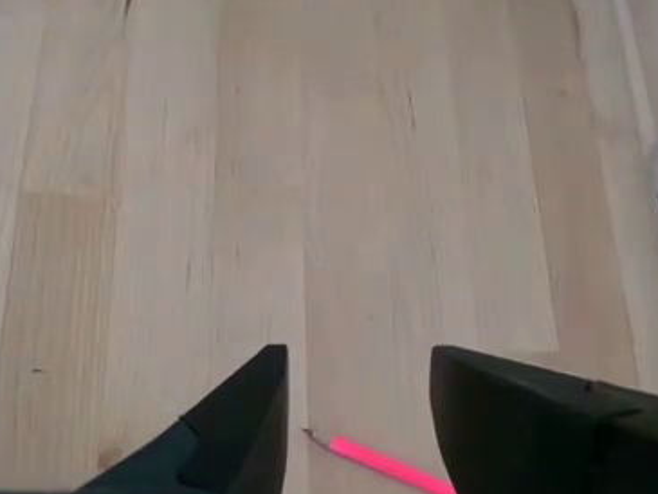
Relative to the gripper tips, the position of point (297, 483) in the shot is lower.
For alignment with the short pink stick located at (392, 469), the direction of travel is right.
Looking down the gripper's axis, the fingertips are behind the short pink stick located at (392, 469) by 13.7 centimetres.
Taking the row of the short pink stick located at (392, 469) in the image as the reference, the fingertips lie above it.
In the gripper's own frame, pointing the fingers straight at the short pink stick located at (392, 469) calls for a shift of 3.5 centimetres to the right and 13.0 centimetres down.
